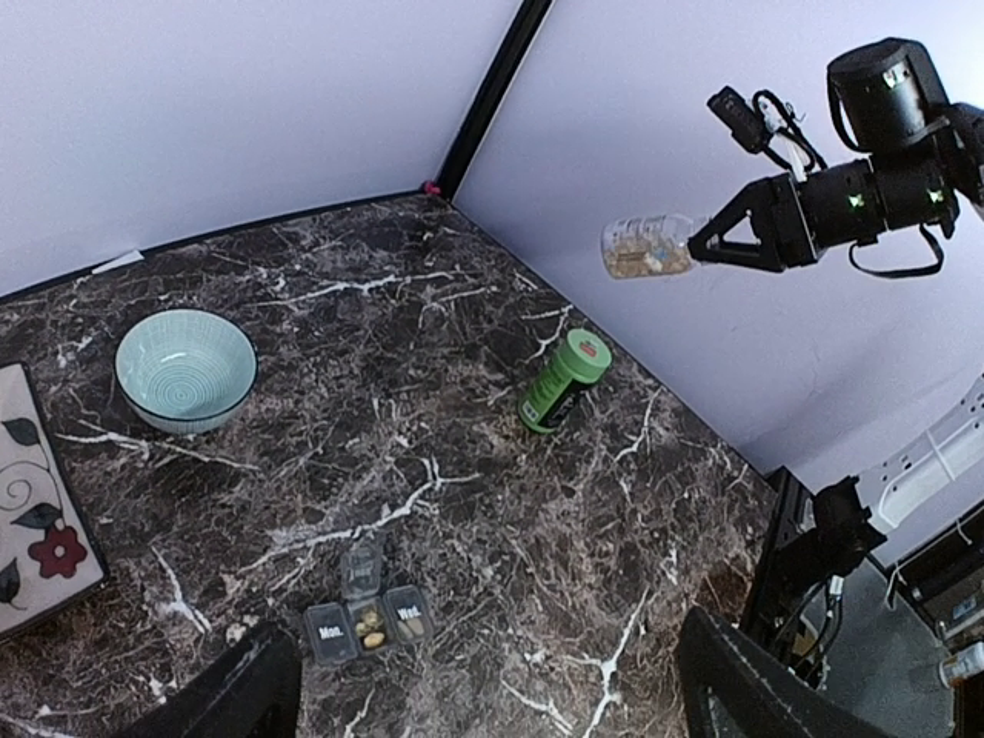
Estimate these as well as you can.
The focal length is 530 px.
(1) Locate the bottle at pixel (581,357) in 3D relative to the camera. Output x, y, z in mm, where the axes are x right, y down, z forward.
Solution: (94, -13, 478)
